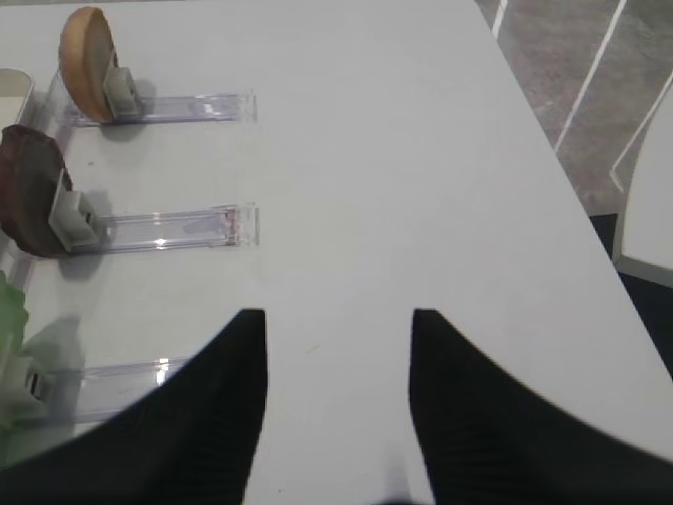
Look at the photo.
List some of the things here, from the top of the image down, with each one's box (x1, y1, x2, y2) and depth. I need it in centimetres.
- brown round disc: [59, 6, 115, 122], 40.8 cm
- green plastic object: [0, 271, 28, 366], 31.0 cm

